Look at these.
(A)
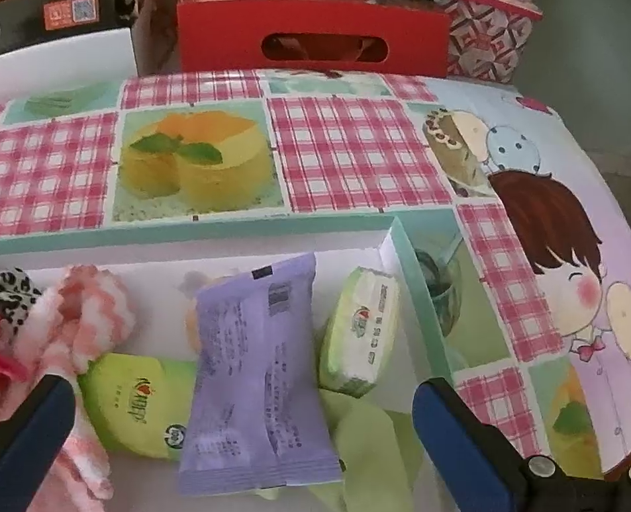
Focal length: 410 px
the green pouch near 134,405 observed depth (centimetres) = 15.5
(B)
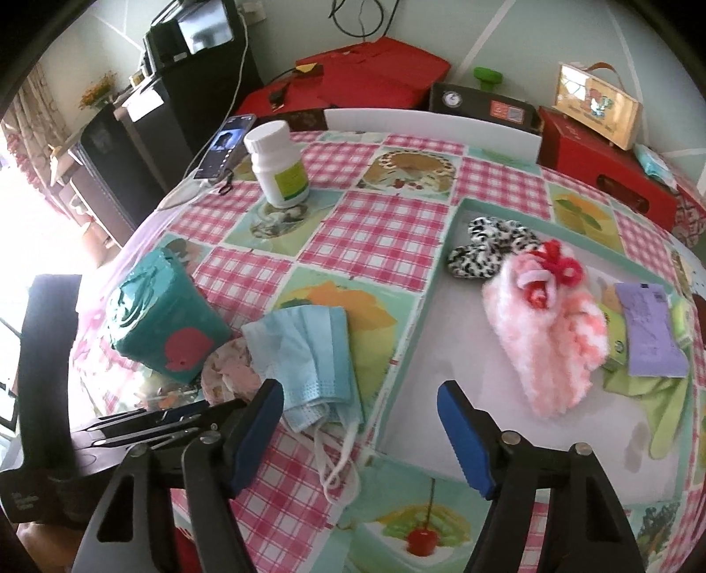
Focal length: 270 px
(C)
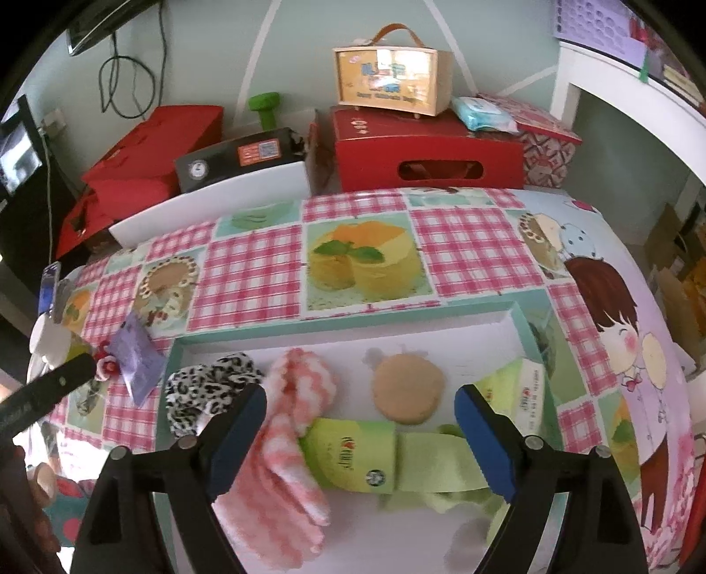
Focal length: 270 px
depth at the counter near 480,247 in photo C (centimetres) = 26.1
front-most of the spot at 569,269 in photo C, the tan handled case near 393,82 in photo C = spot at 569,269 in photo C
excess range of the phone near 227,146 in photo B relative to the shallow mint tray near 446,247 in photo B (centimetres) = 18.1
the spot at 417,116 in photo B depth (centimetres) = 37.1
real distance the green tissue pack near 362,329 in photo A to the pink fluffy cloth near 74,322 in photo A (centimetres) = 12.8
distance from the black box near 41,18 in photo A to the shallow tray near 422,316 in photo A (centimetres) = 42.6
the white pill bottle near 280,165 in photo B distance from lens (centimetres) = 25.3
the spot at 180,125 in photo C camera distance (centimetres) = 36.0
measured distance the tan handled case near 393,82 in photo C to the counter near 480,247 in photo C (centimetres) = 34.9
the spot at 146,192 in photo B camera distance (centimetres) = 51.5
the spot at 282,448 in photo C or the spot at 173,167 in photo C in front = spot at 282,448 in photo C
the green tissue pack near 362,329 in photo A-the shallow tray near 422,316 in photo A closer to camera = green tissue pack
